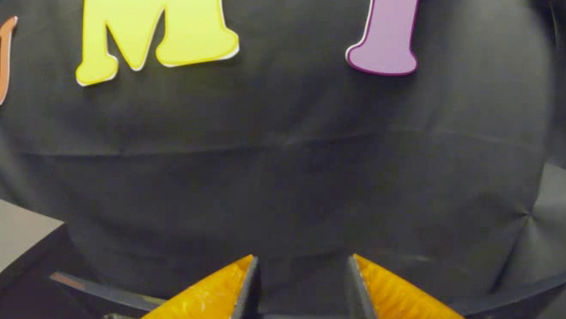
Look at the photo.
Question: Give me the range from the camera to the black cloth wall at (285, 168).
Answer: 466 millimetres

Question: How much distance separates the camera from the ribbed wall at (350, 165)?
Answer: Can't see any ribbed wall

